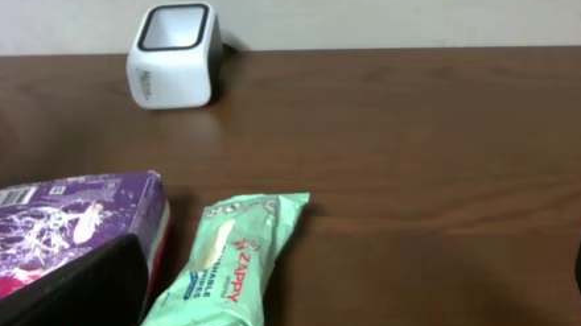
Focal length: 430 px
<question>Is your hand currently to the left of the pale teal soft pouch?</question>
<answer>no</answer>
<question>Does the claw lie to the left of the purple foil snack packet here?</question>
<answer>no</answer>
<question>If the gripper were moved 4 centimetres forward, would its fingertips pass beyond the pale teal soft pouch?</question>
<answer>no</answer>
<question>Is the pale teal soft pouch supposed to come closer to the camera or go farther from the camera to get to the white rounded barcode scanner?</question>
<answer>farther</answer>
